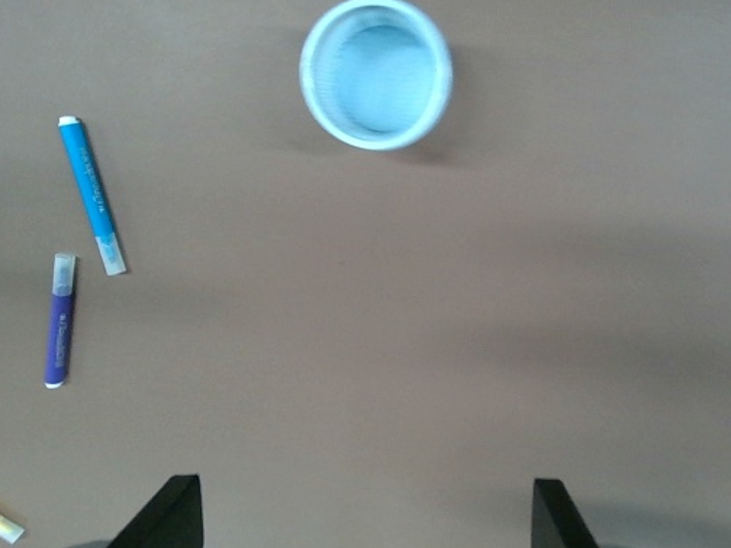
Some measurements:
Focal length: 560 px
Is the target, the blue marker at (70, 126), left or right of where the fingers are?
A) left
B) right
A
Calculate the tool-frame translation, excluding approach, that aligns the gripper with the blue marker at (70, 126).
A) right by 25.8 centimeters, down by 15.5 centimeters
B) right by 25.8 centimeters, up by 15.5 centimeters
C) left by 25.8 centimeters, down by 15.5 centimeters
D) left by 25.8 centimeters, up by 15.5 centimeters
D
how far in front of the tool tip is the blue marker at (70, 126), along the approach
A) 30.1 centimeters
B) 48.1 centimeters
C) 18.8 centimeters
A
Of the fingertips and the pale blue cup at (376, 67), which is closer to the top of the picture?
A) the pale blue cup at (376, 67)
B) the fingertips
A
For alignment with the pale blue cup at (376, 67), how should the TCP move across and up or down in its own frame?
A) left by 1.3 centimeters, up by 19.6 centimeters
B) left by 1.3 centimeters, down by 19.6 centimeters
A
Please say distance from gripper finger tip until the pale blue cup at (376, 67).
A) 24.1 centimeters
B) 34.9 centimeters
B
